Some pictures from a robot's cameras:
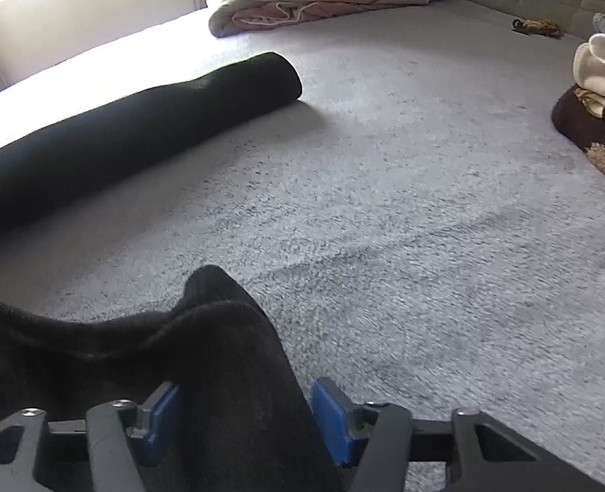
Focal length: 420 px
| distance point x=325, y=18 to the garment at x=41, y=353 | 30 inches. |
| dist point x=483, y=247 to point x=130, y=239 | 8 inches. |
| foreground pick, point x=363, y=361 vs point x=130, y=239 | Point x=363, y=361. |
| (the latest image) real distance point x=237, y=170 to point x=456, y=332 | 8 inches. |
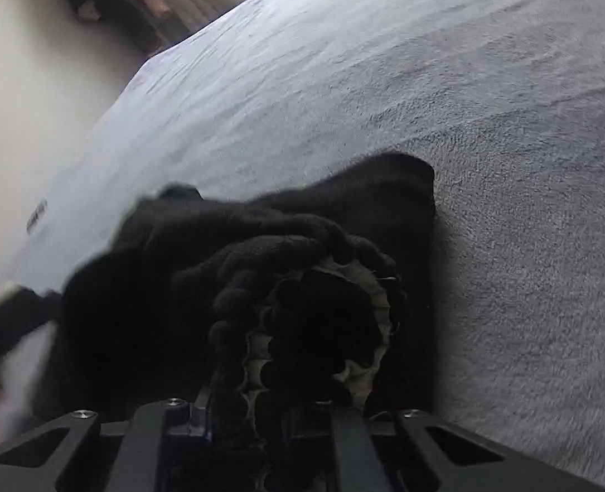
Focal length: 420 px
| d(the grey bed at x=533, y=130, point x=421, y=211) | 4 inches. |
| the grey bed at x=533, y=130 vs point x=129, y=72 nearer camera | The grey bed at x=533, y=130. |
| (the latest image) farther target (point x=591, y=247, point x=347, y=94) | Point x=347, y=94. |
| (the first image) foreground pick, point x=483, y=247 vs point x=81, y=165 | Point x=483, y=247. |
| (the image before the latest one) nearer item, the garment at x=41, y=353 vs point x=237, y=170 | The garment at x=41, y=353. |
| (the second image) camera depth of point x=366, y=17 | 22 inches. |
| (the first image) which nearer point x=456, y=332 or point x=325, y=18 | Point x=456, y=332. |
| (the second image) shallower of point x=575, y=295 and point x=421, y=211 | Point x=575, y=295. |
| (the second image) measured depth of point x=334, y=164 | 14 inches. |
